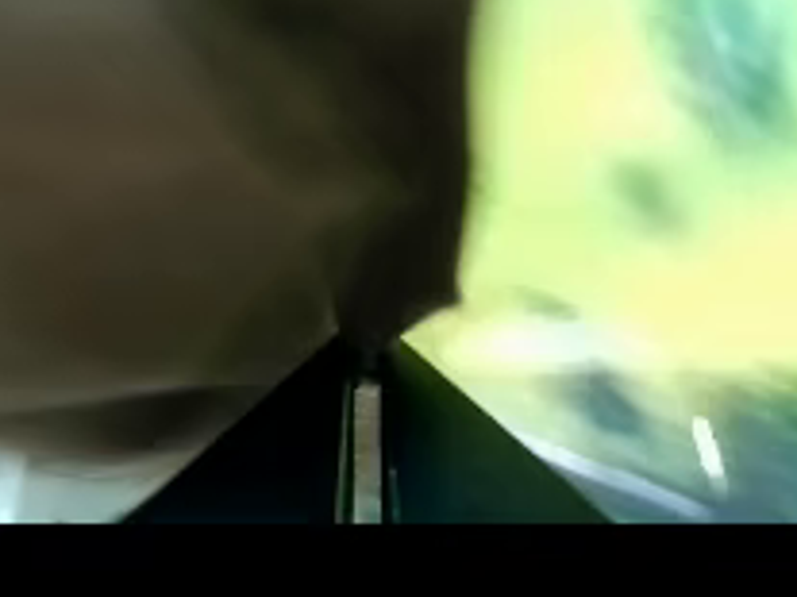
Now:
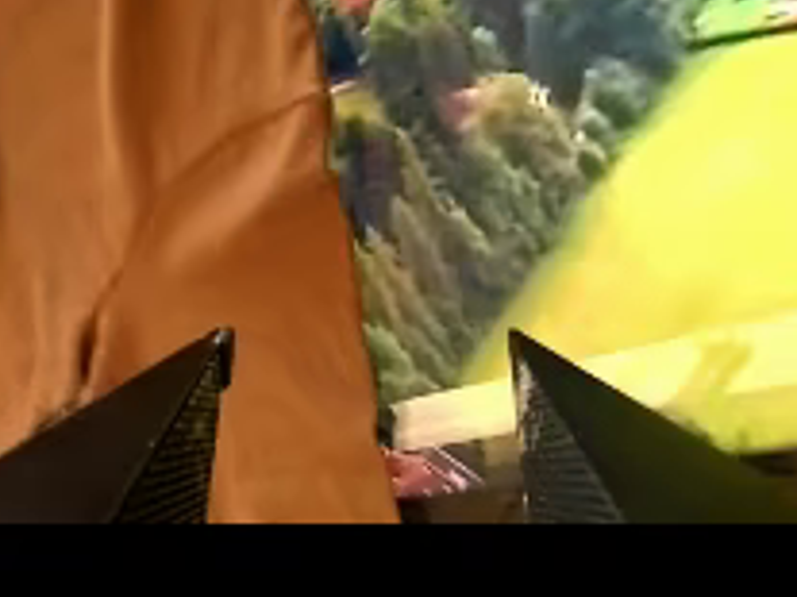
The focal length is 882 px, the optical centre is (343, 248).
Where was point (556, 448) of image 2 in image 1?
on the gripper
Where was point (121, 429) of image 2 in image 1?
on the gripper
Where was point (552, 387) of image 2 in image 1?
on the gripper
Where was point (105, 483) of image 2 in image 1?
on the gripper
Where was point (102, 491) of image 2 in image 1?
on the gripper
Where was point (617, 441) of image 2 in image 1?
on the gripper
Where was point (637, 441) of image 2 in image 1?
on the gripper
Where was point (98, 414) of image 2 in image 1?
on the gripper
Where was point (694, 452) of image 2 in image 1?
on the gripper
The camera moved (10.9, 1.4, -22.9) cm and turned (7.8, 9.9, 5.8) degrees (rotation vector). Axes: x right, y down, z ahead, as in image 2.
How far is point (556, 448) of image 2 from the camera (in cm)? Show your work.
Same point in image 1: it moves with the camera, so can't triangulate
Depth by eye ~ 14.1 cm
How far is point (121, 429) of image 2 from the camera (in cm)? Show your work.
Same point in image 1: it moves with the camera, so can't triangulate
Depth by eye ~ 11.8 cm
